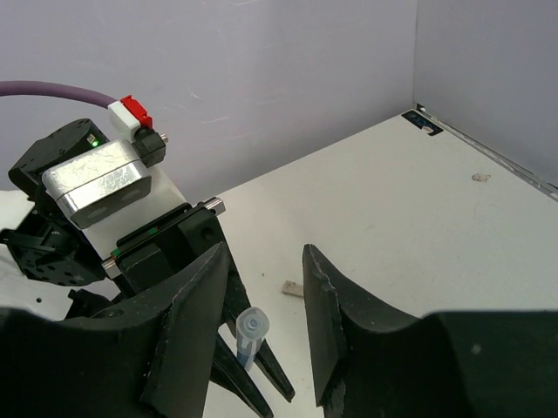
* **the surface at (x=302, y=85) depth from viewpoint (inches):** 28.5
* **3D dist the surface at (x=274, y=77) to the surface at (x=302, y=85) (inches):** 2.7
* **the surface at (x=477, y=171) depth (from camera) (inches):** 25.2
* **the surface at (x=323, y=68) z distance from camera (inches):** 28.1
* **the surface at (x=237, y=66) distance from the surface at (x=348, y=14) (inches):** 9.5
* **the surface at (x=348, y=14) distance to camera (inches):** 26.0
